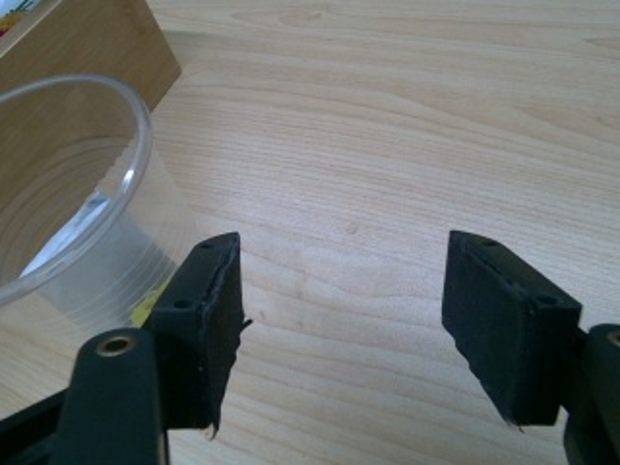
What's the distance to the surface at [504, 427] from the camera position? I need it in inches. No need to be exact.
5
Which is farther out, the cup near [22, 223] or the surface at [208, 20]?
surface at [208, 20]
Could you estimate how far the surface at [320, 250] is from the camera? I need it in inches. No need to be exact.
7
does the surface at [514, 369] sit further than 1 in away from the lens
yes
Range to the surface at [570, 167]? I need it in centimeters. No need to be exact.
18
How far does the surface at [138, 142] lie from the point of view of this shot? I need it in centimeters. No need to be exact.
9
